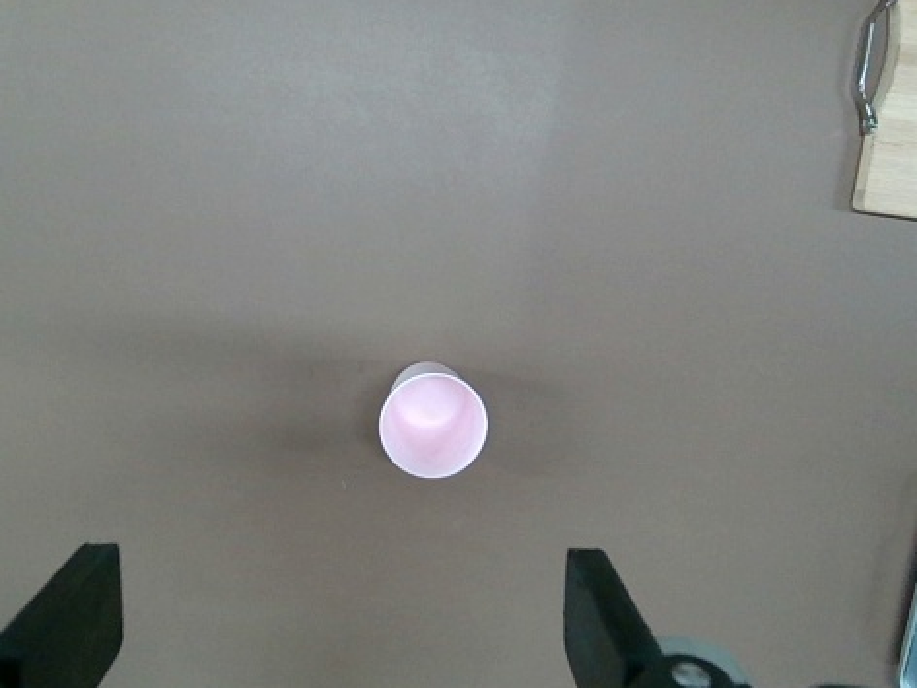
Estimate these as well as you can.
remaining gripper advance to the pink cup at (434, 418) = 43.9 cm
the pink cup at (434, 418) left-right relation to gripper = right
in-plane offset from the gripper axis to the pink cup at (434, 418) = right by 4.2 cm, then down by 8.8 cm
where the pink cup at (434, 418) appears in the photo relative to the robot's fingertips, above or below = above
